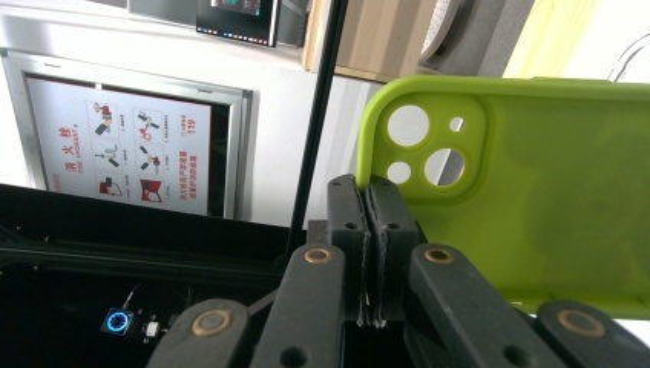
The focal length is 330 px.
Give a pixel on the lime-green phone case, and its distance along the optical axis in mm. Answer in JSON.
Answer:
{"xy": [537, 192], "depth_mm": 97}

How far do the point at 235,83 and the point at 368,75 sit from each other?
48.8 cm

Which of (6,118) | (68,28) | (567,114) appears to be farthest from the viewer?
(6,118)

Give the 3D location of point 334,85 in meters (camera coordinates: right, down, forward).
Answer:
(0.033, -0.366, 1.232)

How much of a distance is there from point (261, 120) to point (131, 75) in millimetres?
461

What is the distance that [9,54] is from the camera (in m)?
1.05

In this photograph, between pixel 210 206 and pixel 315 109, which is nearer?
pixel 315 109

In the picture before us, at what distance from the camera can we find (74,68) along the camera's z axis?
109.9cm

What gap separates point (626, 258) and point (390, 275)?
0.284ft

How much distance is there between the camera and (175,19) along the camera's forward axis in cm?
158.6

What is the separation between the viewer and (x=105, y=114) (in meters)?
1.18

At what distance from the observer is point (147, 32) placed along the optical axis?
1161mm

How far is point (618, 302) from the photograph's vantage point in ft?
0.36

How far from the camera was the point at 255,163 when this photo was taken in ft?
4.37

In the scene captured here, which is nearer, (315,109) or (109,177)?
(315,109)

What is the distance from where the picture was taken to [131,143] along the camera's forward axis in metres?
1.24

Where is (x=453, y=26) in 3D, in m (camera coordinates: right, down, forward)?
(0.640, -0.792, 1.666)

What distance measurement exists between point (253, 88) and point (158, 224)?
583 millimetres
